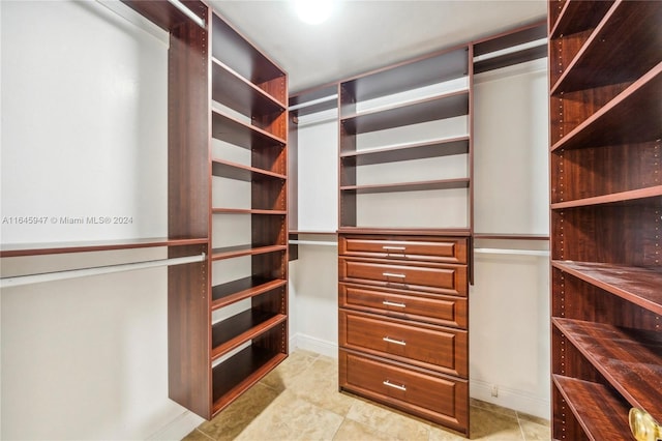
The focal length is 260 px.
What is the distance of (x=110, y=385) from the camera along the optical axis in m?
1.29

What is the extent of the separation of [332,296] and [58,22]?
2458 mm

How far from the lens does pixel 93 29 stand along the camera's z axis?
123 centimetres

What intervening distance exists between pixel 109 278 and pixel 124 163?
23.3 inches

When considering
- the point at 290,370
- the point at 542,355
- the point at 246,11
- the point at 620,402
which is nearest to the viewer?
the point at 620,402

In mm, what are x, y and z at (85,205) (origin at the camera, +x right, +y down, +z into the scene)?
(-1135, -69, 1192)

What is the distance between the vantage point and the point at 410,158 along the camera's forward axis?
2121 mm

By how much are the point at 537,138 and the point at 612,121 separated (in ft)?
3.20

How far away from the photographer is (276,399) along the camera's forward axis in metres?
1.94

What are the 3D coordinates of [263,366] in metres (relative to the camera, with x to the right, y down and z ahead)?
(-0.47, 1.01, 1.78)

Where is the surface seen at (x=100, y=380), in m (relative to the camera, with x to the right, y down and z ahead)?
(-1.11, 0.77, 1.25)

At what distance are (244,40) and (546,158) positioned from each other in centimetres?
208

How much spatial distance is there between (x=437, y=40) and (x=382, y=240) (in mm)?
1404

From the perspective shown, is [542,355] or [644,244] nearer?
[644,244]

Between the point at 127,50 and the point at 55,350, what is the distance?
1.47m

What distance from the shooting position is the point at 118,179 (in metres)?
1.31

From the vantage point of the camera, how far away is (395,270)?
1.78 metres

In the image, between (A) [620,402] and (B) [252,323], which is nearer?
(A) [620,402]

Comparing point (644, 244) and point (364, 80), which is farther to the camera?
point (364, 80)

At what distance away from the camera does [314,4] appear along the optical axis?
4.60 ft

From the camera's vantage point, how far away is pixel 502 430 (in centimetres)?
166

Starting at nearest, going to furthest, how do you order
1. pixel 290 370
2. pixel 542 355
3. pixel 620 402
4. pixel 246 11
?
1. pixel 620 402
2. pixel 246 11
3. pixel 542 355
4. pixel 290 370

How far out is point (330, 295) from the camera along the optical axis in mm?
2551
